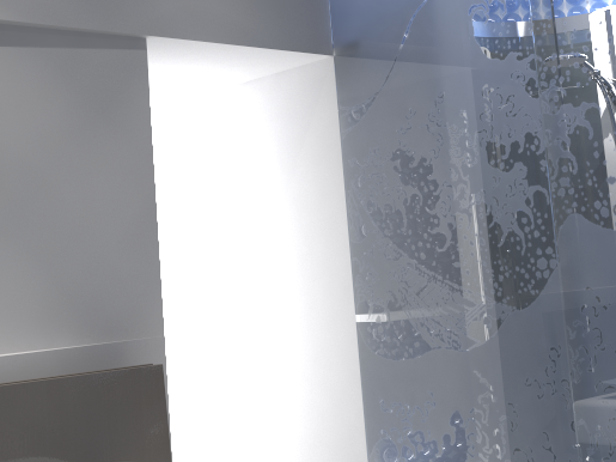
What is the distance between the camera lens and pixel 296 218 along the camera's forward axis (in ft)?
15.6

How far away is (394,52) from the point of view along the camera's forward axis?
4.24 meters

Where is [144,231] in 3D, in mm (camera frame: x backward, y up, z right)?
(-3817, -2, -593)

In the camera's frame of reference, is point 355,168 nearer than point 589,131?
No

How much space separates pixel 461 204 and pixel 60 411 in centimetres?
166

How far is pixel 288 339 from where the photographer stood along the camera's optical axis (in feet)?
15.8

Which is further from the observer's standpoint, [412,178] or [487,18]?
[412,178]

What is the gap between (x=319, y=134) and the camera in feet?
15.1

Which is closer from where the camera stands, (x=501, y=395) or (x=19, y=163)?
(x=19, y=163)

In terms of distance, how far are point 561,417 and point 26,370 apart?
1800 mm

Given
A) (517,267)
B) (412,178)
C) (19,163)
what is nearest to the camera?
(19,163)

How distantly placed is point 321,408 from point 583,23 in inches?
79.5

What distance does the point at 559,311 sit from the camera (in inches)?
147

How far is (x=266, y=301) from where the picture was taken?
4.92m

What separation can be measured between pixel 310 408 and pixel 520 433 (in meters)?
1.13

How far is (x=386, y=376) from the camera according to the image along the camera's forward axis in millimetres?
4338

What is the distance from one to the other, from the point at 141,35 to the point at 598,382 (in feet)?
6.52

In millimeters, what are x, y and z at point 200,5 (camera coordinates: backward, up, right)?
(-4038, 872, -416)

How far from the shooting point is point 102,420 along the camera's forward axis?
339 centimetres

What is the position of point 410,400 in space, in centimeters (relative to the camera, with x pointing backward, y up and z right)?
(-425, -66, 40)

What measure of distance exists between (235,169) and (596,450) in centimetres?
218

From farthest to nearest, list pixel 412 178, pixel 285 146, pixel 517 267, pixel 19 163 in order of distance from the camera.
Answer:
pixel 285 146 > pixel 412 178 > pixel 517 267 > pixel 19 163

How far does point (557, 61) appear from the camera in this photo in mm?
3647
